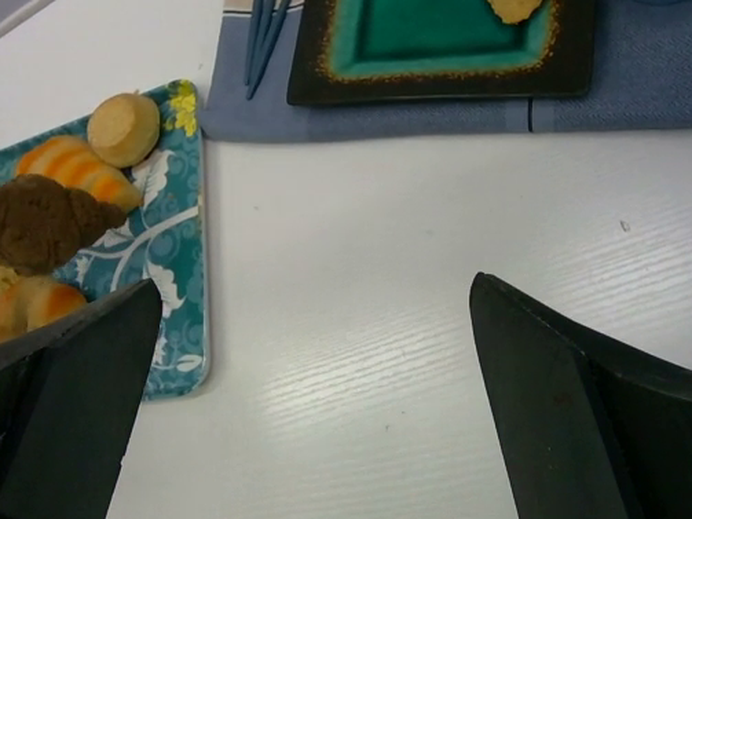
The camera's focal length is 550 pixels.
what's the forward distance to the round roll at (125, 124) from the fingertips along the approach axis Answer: approximately 10.7 inches
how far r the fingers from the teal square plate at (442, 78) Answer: approximately 9.9 inches
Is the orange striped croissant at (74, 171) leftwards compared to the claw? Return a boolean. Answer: true
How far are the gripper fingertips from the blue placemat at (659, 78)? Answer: approximately 10.6 inches
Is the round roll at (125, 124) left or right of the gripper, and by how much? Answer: left: 6.5 inches
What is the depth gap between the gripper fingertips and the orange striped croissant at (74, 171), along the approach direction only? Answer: approximately 9.8 inches
